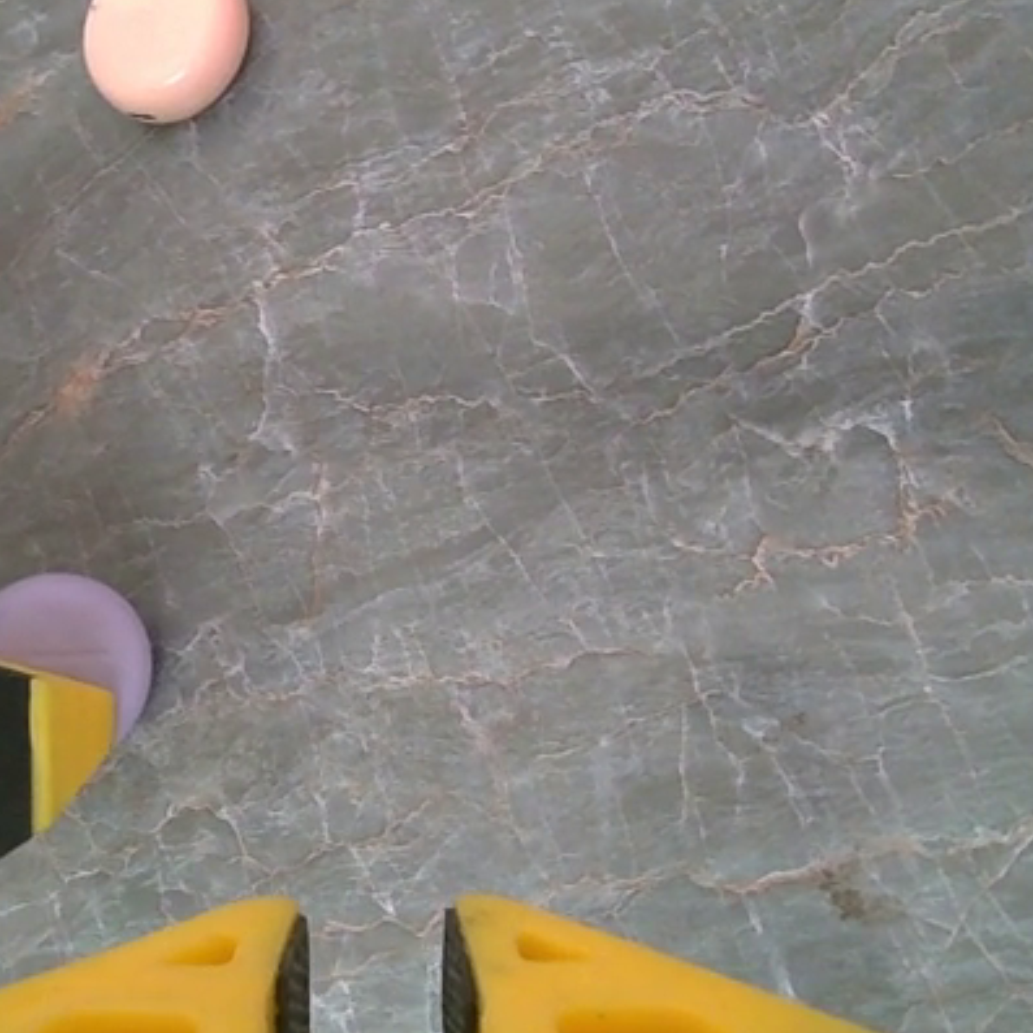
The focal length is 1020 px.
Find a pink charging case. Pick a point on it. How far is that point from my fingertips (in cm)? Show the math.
Where the fingertips would meet: pixel (376, 941), depth ≈ 9.3 cm
Pink charging case: pixel (167, 29), depth ≈ 27.9 cm
Ahead = object depth - fingertip depth = 27.9 - 9.3 = 18.6 cm
Right of the fingertips ≈ -5.7 cm
Down from the fingertips ≈ -18.1 cm
Distance = √(ahead² + right² + down²) = √(18.6² + (-5.7)² + (-18.1)²) = 26.6 cm
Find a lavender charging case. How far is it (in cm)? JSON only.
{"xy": [63, 630], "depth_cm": 25.7}
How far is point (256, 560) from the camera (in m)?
0.269
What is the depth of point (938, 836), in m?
0.208
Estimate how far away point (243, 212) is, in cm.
28.5
